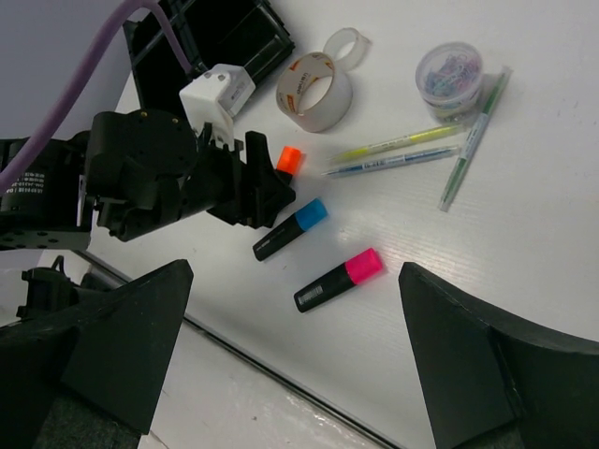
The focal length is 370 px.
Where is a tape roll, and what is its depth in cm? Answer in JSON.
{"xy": [314, 65], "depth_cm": 45.9}
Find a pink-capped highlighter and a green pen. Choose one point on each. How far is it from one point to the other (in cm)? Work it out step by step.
Pink-capped highlighter: pixel (354, 271), depth ≈ 37.0 cm
Green pen: pixel (454, 181), depth ≈ 35.1 cm
Difference in the image plane ≈ 12.9 cm
Depth difference = 37.0 − 35.1 = 1.9 cm
Straight-line distance = √(difference in the image plane² + depth difference²) = √(12.9² + 1.9²) = 13.0 cm
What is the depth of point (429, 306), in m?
0.11
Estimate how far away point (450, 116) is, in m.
0.36
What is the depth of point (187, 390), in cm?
46.1
